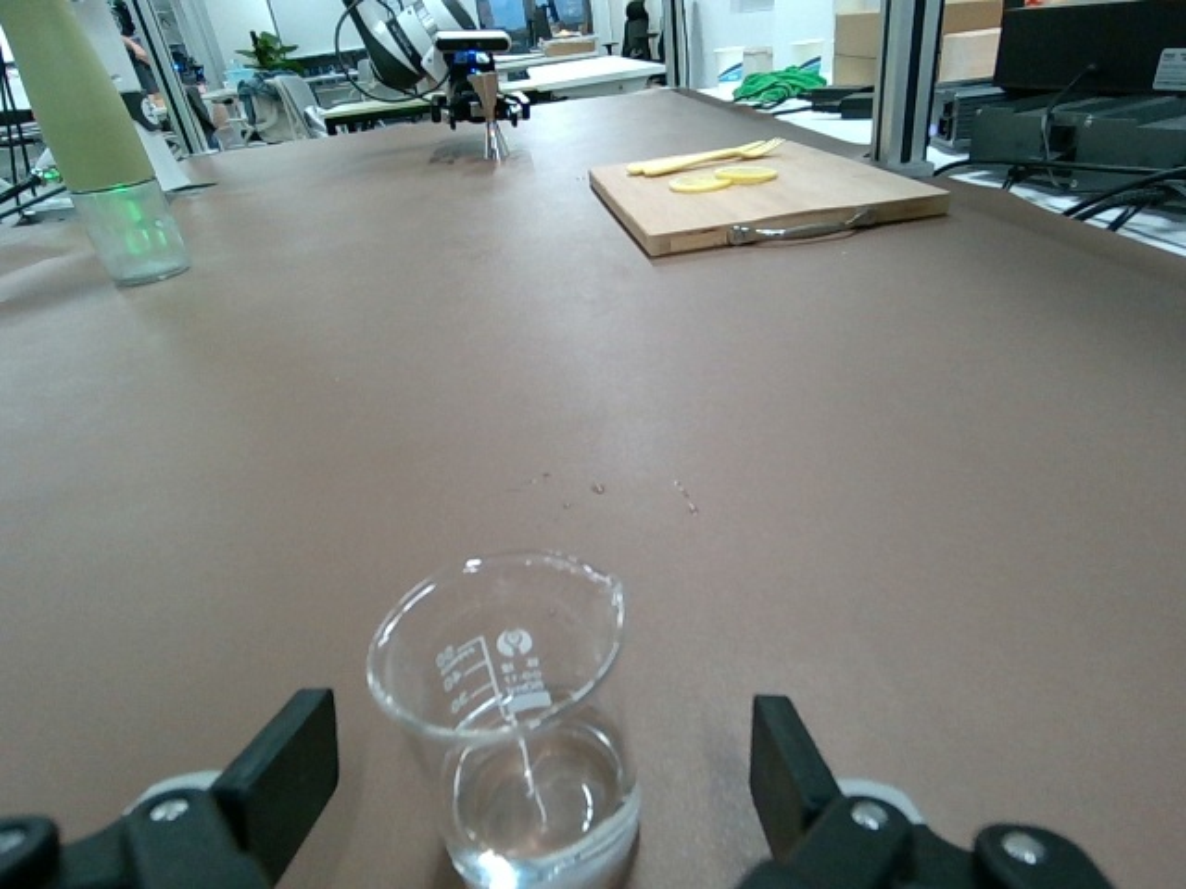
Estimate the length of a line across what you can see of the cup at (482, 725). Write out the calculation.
Actual size ≈ 5.4 cm
Edge pixels: (407, 731), (621, 714)
Size in the image = √((621 − 407)² + (731 − 714)²) = 215 px
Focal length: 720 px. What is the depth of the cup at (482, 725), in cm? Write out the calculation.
Distance from the camera = focal length × actual size ÷ size in the image = 720 × 5.4 ÷ 215 = 18.1 cm
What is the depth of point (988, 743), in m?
0.165
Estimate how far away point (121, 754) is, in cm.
19.0
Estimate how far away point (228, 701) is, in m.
0.203
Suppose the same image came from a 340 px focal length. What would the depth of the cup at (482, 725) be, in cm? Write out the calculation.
Distance from the camera = focal length × actual size ÷ size in the image = 340 × 5.4 ÷ 215 = 8.5 cm
